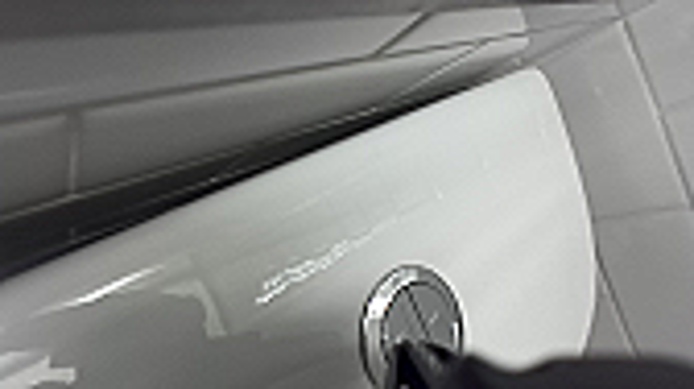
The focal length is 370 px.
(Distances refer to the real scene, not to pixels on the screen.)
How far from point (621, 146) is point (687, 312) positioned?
15.5cm

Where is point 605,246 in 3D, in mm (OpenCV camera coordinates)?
(251, 40, 350)

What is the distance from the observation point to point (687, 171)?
0.961ft

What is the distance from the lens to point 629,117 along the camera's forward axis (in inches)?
12.16

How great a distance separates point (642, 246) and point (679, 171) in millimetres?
71

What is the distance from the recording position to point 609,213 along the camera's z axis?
1.111 feet

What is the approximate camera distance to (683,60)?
0.916 ft

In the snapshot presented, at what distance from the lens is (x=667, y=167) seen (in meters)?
0.30

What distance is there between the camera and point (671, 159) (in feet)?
0.98

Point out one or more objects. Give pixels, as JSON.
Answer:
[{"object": "round chrome flush button", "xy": [406, 308]}]

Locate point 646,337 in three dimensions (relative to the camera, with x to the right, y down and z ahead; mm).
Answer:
(289, 126, 348)

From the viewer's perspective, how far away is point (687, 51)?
0.28m

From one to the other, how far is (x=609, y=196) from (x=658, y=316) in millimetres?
119

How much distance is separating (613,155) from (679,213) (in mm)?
67

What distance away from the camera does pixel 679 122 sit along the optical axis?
289mm
